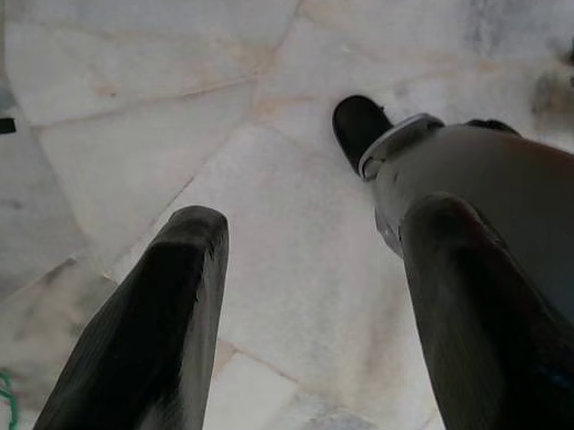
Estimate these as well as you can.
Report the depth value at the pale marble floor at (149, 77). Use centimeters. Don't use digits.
sixty-one centimetres

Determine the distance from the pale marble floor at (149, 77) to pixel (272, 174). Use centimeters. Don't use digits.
twenty-one centimetres

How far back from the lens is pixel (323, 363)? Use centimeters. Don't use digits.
sixty-seven centimetres

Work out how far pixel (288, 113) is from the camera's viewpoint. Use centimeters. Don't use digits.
sixty centimetres

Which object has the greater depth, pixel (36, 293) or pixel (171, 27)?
pixel (36, 293)

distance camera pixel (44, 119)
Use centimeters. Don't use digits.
sixty-three centimetres

